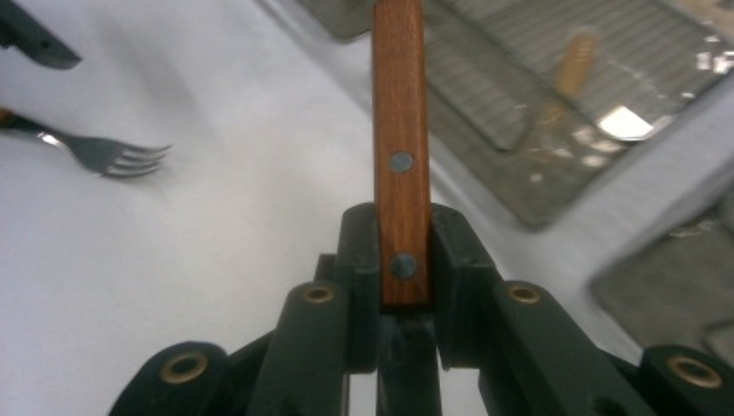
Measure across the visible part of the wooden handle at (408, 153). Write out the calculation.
Physical span ≈ 1.3 cm
Opposite edges: (374, 155), (428, 153)
Span in pixels = √((428 - 374)² + (155 - 153)²) = 54 px
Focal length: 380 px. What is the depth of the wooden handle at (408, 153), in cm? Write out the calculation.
Depth = focal length × physical span / span in pixels = 380 × 1.3 / 54 = 9.1 cm
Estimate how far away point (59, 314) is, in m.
0.166
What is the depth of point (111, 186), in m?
0.200
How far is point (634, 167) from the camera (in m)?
0.223
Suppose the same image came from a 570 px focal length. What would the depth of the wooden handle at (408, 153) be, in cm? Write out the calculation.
Depth = focal length × physical span / span in pixels = 570 × 1.3 / 54 = 13.7 cm
